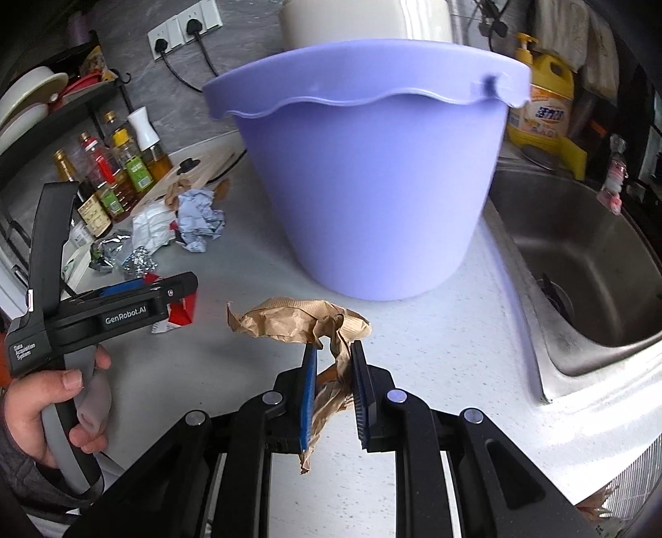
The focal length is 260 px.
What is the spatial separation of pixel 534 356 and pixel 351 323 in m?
0.14

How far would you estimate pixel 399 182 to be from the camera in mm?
95

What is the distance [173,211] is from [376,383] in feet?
1.16

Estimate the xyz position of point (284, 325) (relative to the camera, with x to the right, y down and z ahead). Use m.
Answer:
(-0.023, 0.020, 0.123)

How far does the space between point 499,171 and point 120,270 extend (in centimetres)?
60.4

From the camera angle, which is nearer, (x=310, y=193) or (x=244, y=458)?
(x=244, y=458)

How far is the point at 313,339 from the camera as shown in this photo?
0.12m

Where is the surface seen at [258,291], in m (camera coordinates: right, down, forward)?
(-0.064, 0.007, 0.217)

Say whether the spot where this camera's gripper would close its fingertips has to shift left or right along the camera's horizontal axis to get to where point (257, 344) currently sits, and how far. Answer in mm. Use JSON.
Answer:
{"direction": "left", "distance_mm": 56}

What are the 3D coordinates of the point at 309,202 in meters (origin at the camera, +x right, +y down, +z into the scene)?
(-0.011, -0.039, 0.119)

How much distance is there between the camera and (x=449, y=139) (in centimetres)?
7.8

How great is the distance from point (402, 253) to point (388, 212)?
32 mm

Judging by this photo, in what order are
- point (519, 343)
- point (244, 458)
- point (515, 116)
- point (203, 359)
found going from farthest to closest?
point (515, 116) → point (203, 359) → point (519, 343) → point (244, 458)

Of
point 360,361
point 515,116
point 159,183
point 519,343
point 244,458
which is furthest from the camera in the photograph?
point 159,183

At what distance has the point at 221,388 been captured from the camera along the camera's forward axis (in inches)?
6.47

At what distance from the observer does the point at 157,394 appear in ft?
0.54

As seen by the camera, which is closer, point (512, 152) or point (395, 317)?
point (395, 317)

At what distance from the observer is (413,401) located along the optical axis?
0.07 metres

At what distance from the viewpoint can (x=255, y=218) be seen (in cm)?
29.1

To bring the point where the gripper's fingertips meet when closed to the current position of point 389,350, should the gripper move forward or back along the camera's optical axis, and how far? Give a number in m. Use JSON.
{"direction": "forward", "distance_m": 0.035}

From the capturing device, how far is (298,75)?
5.7 cm

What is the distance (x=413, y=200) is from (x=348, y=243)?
4.4 centimetres

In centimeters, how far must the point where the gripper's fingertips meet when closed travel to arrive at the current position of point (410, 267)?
6.8

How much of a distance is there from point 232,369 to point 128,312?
89mm

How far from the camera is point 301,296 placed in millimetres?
205

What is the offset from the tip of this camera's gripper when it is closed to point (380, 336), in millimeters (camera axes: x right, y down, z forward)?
(34, 0, 43)

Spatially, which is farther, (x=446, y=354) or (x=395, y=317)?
(x=395, y=317)
